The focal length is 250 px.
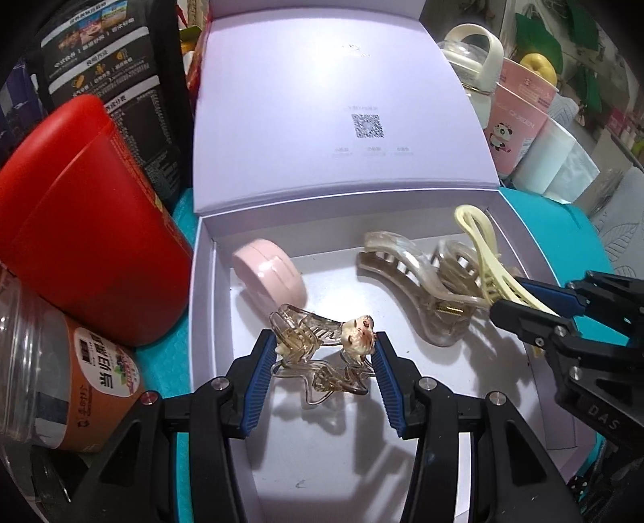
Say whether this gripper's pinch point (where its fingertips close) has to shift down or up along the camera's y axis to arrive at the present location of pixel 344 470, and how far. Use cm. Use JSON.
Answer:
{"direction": "down", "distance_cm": 7.9}

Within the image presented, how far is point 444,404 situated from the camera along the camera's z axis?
6.4cm

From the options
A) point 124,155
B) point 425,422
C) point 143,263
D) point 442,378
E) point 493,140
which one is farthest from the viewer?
point 493,140

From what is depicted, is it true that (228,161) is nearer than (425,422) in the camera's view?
No

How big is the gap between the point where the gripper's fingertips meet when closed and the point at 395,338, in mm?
54

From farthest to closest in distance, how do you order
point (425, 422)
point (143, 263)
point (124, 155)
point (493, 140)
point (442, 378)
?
point (493, 140) → point (442, 378) → point (143, 263) → point (124, 155) → point (425, 422)

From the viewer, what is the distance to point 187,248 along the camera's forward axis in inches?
6.28

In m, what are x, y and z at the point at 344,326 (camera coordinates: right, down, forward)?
(0.011, 0.024, 0.110)

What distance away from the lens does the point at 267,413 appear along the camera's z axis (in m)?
0.13

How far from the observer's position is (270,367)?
101 millimetres

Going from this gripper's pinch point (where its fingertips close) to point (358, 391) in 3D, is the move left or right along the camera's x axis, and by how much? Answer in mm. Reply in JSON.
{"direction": "right", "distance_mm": 19}

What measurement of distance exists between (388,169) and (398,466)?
18.3 centimetres

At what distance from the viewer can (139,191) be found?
0.10 metres

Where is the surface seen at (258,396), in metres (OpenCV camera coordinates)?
(-0.023, 0.045, 0.081)

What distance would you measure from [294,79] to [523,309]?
203 mm

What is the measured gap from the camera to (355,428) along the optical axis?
12.3 cm

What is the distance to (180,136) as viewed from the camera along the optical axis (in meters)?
0.17

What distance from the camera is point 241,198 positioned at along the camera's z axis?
0.13 metres

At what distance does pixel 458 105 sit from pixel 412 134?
0.231ft

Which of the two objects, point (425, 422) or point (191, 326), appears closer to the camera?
point (425, 422)

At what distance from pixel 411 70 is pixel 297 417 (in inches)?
10.56

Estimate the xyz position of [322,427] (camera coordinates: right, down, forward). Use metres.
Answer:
(0.001, 0.089, 0.123)

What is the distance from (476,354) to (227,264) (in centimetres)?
19.0

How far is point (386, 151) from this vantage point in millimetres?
140

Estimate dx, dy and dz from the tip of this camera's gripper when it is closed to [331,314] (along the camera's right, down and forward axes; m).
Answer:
(0.007, -0.008, 0.029)

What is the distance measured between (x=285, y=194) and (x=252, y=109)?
66mm
